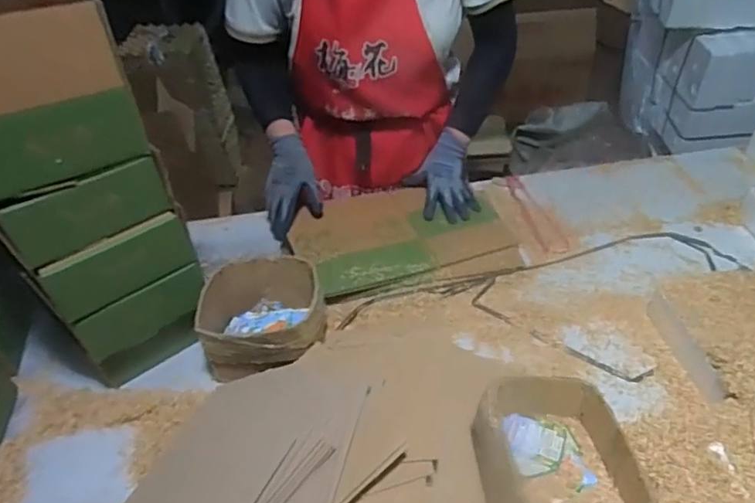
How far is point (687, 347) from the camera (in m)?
0.931
